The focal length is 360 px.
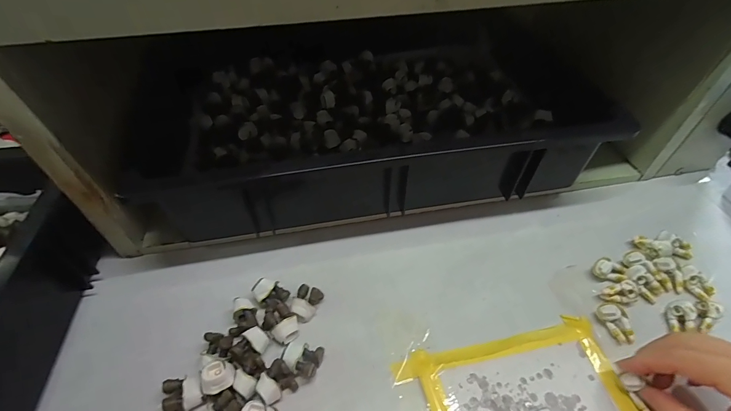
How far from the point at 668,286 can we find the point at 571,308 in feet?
0.316

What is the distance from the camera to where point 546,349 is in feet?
0.967

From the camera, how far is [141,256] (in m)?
0.357

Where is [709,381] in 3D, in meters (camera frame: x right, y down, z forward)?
(0.212, 0.108, 0.223)

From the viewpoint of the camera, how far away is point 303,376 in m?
0.282

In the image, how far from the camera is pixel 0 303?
0.233 m

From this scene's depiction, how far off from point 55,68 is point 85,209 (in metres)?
0.110

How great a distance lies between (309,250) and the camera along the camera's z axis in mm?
360

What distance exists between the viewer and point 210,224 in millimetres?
334

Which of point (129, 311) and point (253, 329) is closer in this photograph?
point (253, 329)

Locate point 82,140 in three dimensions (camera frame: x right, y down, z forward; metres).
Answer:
(-0.217, -0.050, 0.278)

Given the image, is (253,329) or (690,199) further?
(690,199)

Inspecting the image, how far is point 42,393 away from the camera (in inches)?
10.65

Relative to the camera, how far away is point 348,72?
1.625 ft

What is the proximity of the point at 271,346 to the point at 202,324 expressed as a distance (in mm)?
67

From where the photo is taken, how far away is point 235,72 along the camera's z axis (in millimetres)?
486

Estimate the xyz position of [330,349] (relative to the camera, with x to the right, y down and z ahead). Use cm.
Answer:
(-2.9, 11.9, 30.0)

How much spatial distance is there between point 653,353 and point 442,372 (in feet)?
0.489

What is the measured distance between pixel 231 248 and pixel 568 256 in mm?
337

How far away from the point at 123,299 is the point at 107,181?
0.110m

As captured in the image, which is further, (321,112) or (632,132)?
(321,112)

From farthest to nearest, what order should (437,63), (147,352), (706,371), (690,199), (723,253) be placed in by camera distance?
(437,63), (690,199), (723,253), (147,352), (706,371)

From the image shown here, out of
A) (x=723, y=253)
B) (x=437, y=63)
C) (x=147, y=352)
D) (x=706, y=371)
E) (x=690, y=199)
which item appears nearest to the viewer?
(x=706, y=371)
